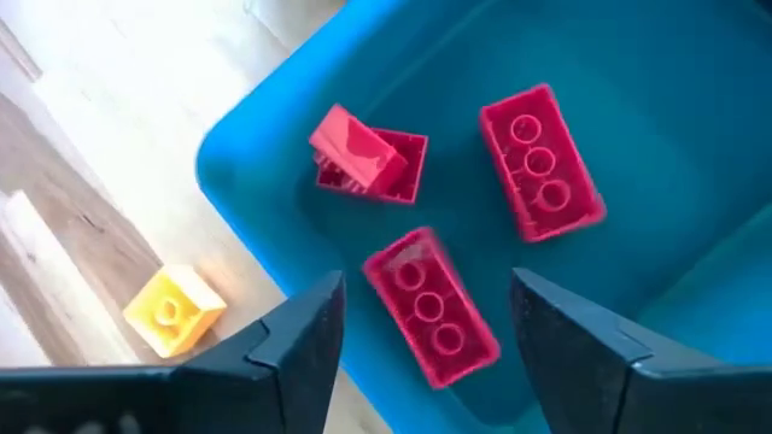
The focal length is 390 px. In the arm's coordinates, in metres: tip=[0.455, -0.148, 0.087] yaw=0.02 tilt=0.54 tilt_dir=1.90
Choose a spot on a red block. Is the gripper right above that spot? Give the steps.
Red block: at (411, 275)
Going straight down, the gripper lands at: (443, 282)
Gap right in the image ≈ -0.015 m
Gap up in the image ≈ 0.003 m
Image right, in the arm's axes = (cos(yaw), sin(yaw)) = (cos(0.02), sin(0.02)) = (1.000, 0.020)
Image up, in the arm's axes = (-sin(yaw), cos(yaw)) = (-0.020, 1.000)
Move = gap right · image right + gap up · image up = -0.015 · (1.000, 0.020) + 0.003 · (-0.020, 1.000) = (-0.015, 0.003) m
Target = tip + move = (0.455, -0.148) + (-0.015, 0.003) = (0.440, -0.145) m
Length of the move = √((-0.015)² + 0.003²) = 0.015 m
Lined up (within 0.02 m)? 0.015 < 0.02, so yes
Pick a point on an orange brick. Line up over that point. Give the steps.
Orange brick: at (175, 308)
Going straight down, the gripper lands at: (443, 282)
Gap right in the image ≈ -0.133 m
Gap up in the image ≈ -0.013 m
Image right, in the arm's axes = (cos(yaw), sin(yaw)) = (cos(0.02), sin(0.02)) = (1.000, 0.020)
Image up, in the arm's axes = (-sin(yaw), cos(yaw)) = (-0.020, 1.000)
Move = gap right · image right + gap up · image up = -0.133 · (1.000, 0.020) + (-0.013) · (-0.020, 1.000) = (-0.133, -0.016) m
Target = tip + move = (0.455, -0.148) + (-0.133, -0.016) = (0.322, -0.164) m
Length of the move = √((-0.133)² + (-0.016)²) = 0.134 m
Lined up before the move (within 0.02 m)? 0.134 ≥ 0.02, so no
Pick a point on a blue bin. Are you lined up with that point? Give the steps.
Blue bin: at (655, 65)
Going straight down, the gripper lands at: (443, 282)
Gap right in the image ≈ 0.107 m
Gap up in the image ≈ 0.109 m
Image right, in the arm's axes = (cos(yaw), sin(yaw)) = (cos(0.02), sin(0.02)) = (1.000, 0.020)
Image up, in the arm's axes = (-sin(yaw), cos(yaw)) = (-0.020, 1.000)
Move = gap right · image right + gap up · image up = 0.107 · (1.000, 0.020) + 0.109 · (-0.020, 1.000) = (0.105, 0.111) m
Target = tip + move = (0.455, -0.148) + (0.105, 0.111) = (0.560, -0.037) m
Length of the move = √(0.105² + 0.111²) = 0.153 m
Lined up (within 0.02 m)? 0.153 ≥ 0.02, so no
